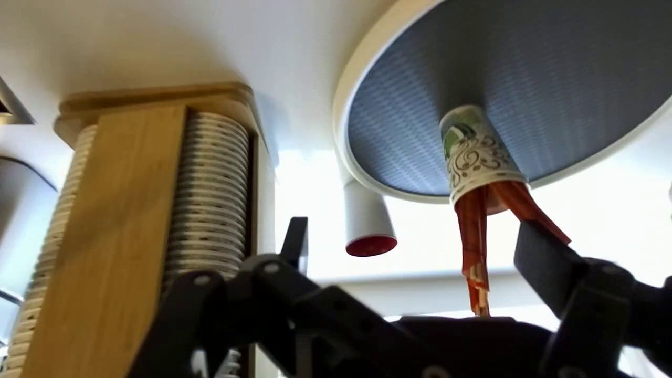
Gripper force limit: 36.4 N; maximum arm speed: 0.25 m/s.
Let me know the depth of the whitish patterned coffee cup near column 475, row 147. [centimetres]
43.3 centimetres
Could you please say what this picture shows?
An apparently upside-down view shows a wooden holder with stacked cups, a round grey tray with a patterned cup of reddish-orange packets, a white cylinder with a red end, and black gripper parts.
What's the range from the camera to the tall wooden cup dispenser near column 105, row 225 in centimetres?
34.2 centimetres
how far between the whitish patterned coffee cup near column 475, row 147 and the spot at column 251, row 125
[centimetres]
26.1 centimetres
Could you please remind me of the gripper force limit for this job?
36.4 N
The spot at column 138, row 187 or the spot at column 426, row 158: which one is farther away from the camera?
the spot at column 426, row 158
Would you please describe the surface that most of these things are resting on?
They appear to be on a plain, whitish surface.
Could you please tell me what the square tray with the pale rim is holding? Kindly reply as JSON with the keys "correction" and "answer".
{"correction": "The tray is round, not square.", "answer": "It is holding a patterned cup with reddish-orange packets in it."}
